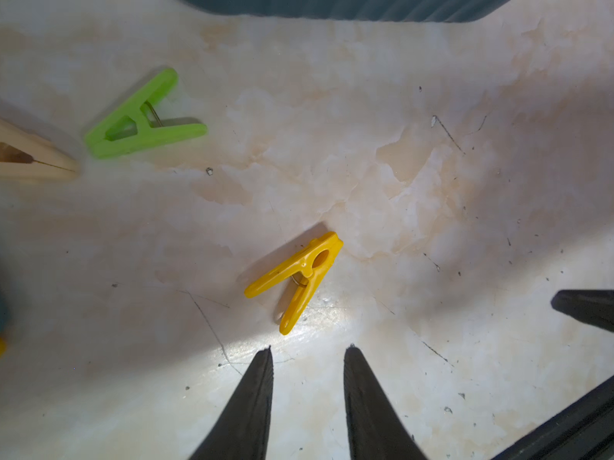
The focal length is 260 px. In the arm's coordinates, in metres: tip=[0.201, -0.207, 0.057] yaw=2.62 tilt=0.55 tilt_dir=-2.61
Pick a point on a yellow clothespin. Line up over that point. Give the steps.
Yellow clothespin: pixel (299, 280)
Where the gripper would land: (281, 327)
Offset right in the picture ≈ 0.010 m
Offset up in the picture ≈ 0.022 m
Picture right, in the arm's axes = (cos(yaw), sin(yaw)) = (cos(2.62), sin(2.62)) = (-0.867, 0.498)
Picture up, in the arm's axes = (-sin(yaw), cos(yaw)) = (-0.498, -0.867)
Move = offset right × picture right + offset up × picture up = 0.010 × (-0.867, 0.498) + 0.022 × (-0.498, -0.867) = (-0.020, -0.014) m
Goal = tip + move = (0.201, -0.207) + (-0.020, -0.014) = (0.181, -0.221) m
Distance to move = √((-0.020)² + (-0.014)²) = 0.024 m
Lined up to begin with (within 0.02 m)? 0.024 ≥ 0.02, so no
